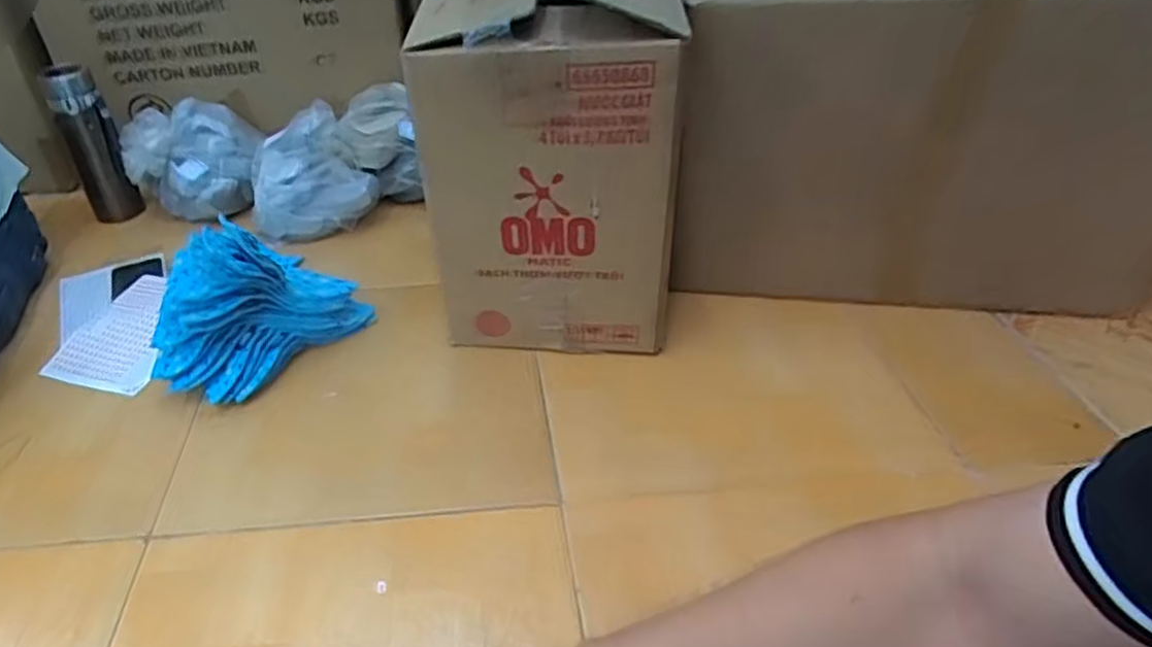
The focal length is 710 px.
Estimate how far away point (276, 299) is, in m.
0.783
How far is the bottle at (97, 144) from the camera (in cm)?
115.4
